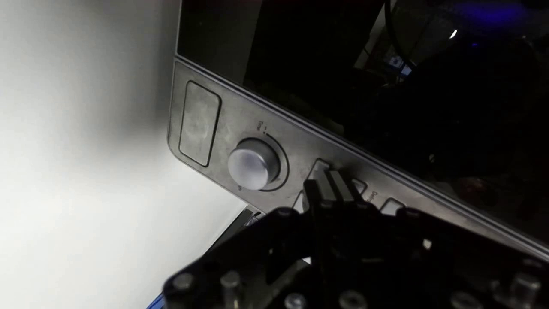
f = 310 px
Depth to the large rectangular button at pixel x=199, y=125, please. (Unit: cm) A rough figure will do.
About 20 cm
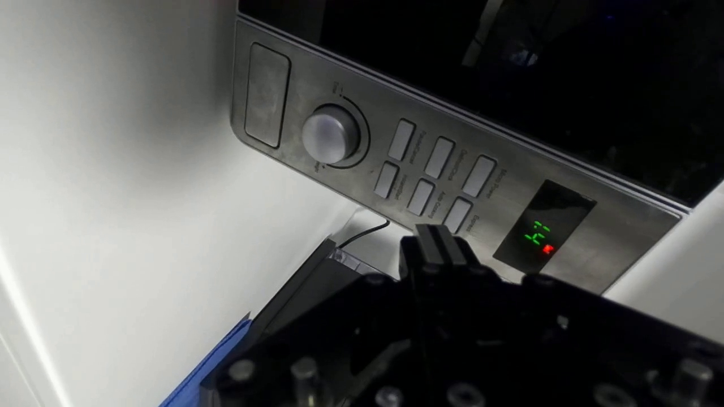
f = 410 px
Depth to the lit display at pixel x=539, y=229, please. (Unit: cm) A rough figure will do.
About 20 cm
